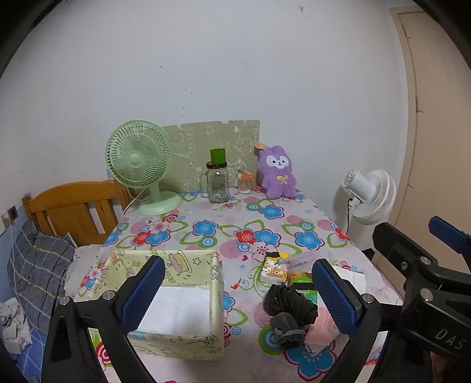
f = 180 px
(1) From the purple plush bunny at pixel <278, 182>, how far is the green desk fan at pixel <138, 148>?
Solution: ~49 cm
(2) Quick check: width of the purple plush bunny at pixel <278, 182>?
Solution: ~12 cm
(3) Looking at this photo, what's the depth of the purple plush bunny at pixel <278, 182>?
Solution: ~65 cm
